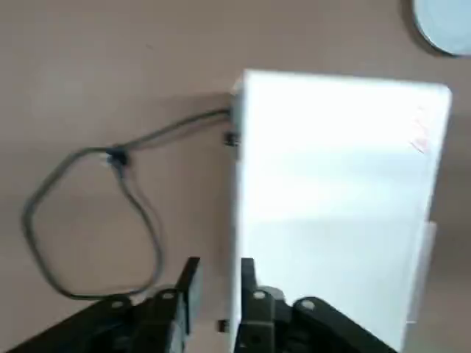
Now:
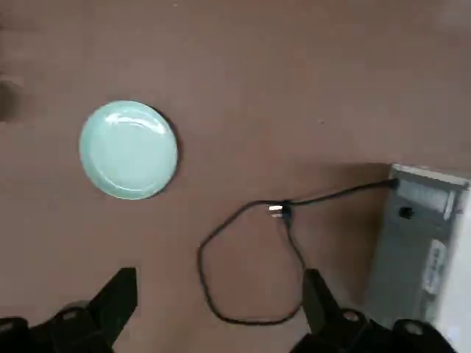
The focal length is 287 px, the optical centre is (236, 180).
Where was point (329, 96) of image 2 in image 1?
[148, 11]
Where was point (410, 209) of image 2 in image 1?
[233, 135]
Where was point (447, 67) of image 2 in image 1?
out of view
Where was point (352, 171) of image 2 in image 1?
[191, 104]
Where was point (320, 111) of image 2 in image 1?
[140, 30]
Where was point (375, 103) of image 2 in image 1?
[205, 16]
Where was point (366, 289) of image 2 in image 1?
[231, 242]
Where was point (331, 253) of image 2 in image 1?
[184, 204]
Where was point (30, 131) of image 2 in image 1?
out of view
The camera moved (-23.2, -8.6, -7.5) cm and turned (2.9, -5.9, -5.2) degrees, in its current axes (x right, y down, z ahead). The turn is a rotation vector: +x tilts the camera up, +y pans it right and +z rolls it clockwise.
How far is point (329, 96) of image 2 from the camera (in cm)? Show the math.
In image 1: (148, 11)
Lens distortion: small
Corrected for the turn = (148, 11) rotated by (-2.9, 5.9, 5.2) degrees = (195, 28)
Shift in x = 195 − 329 = -134 px
Pixels from centre = 195 − 236 = -41 px
Depth = (focal length × move right − pixels from centre × move ahead) ÷ shift = (287 × (-23.2) − (-41) × (-7.5)) ÷ (-134) = (-6658.4 − 307.5) ÷ (-134) = -6965.9 ÷ (-134) = 52.0 cm
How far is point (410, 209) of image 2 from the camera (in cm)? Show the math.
In image 1: (233, 135)
Lens distortion: small
Corrected for the turn = (233, 135) rotated by (-2.9, 5.9, 5.2) degrees = (266, 151)
Shift in x = 266 − 410 = -144 px
Pixels from centre = 266 − 236 = 30 px
Depth = (focal length × move right − pixels from centre × move ahead) ÷ shift = (287 × (-23.2) − 30 × (-7.5)) ÷ (-144) = (-6658.4 − (-225)) ÷ (-144) = -6433.4 ÷ (-144) = 44.7 cm
